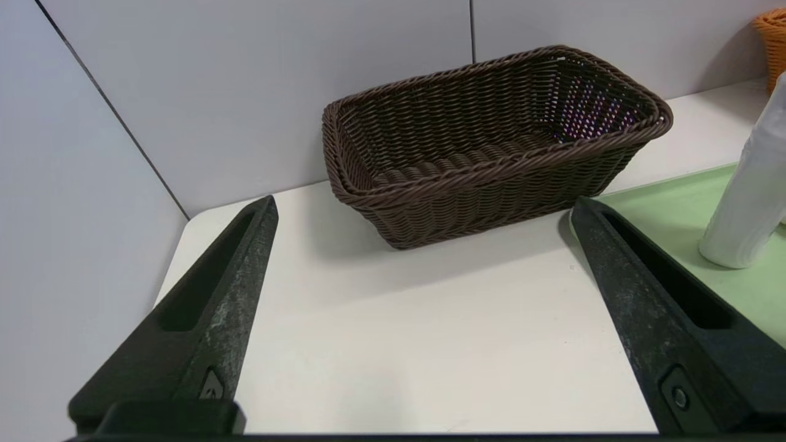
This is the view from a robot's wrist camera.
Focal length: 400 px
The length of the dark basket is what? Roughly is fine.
29 cm
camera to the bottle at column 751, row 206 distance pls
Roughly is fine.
28 cm
